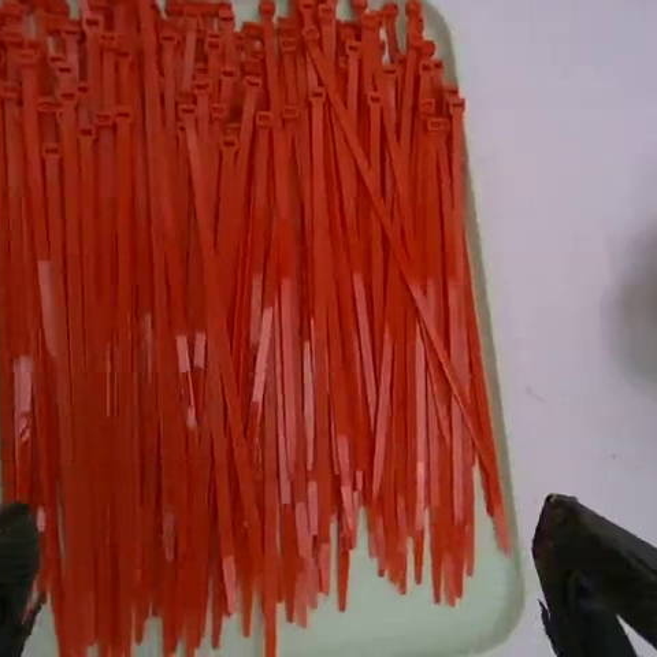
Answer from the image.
Input: In your own frame, how far and which ways do you need to move to touch the pale green tray at (457, 620)?
Output: right: 93 millimetres, down: 193 millimetres, forward: 119 millimetres
